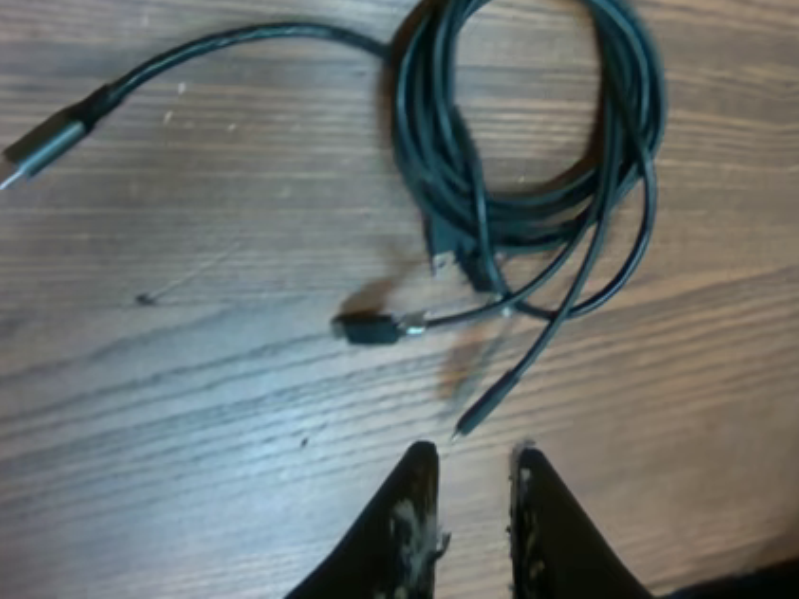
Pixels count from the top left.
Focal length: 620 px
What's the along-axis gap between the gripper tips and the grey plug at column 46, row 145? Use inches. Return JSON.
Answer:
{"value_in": 4.1}
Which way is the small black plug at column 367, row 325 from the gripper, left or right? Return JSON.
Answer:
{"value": "left"}
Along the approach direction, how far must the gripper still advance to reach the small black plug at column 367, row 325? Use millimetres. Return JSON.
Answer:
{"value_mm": 133}
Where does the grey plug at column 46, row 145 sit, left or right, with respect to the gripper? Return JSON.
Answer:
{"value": "left"}
